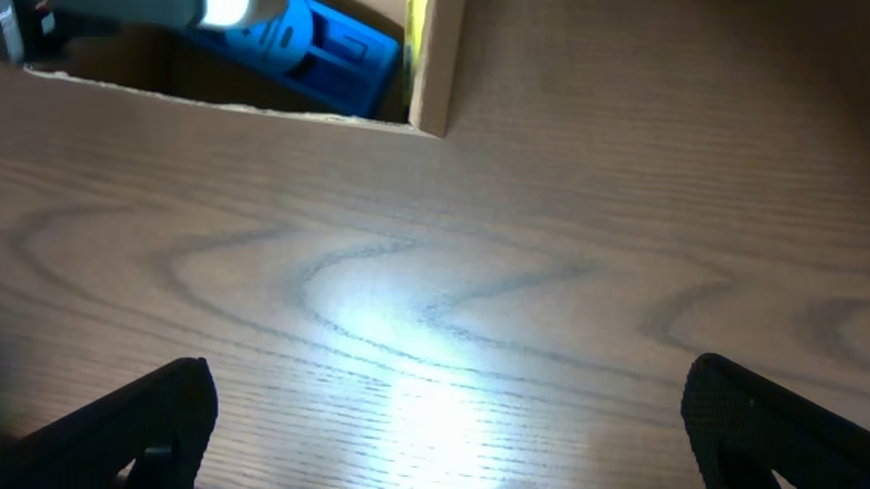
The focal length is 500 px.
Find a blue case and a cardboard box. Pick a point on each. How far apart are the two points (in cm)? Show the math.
Blue case: at (313, 48), depth ≈ 28.8 cm
Cardboard box: at (142, 61), depth ≈ 30.0 cm
Gap in the image plane ≈ 10.8 cm
Depth gap = 30.0 - 28.8 = 1.2 cm
Straight-line distance = sqrt(gap in the image plane^2 + depth gap^2) = sqrt(10.8^2 + 1.2^2) = 10.9 cm
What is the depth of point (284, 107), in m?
0.319
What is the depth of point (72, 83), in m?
0.334
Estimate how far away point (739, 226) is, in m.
0.298
